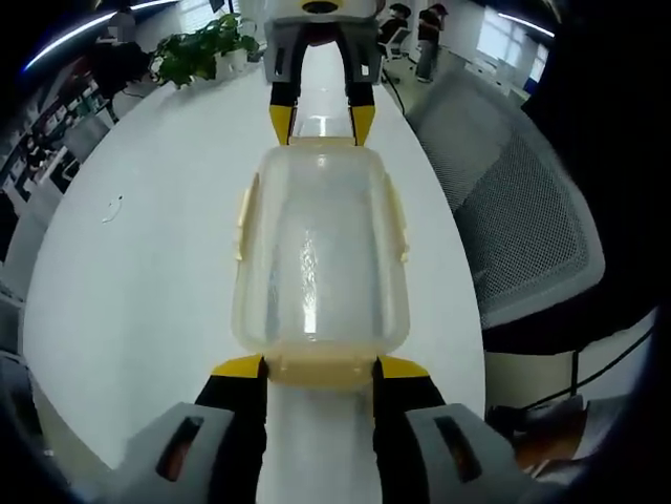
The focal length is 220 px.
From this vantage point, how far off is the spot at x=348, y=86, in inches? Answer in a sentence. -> Measured from the camera, the spot at x=348, y=86 is 6.0in away.
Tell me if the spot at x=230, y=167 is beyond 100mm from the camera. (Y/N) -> Y.
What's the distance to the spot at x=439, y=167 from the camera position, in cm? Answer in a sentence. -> The spot at x=439, y=167 sits 34.2cm from the camera.
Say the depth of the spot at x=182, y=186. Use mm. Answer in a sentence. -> The spot at x=182, y=186 is at a depth of 291mm.
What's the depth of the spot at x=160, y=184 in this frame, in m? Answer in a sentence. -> The distance from the camera to the spot at x=160, y=184 is 0.298m.
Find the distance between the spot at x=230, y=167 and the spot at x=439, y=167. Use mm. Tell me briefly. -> Straight-line distance, the spot at x=230, y=167 to the spot at x=439, y=167: 356mm.
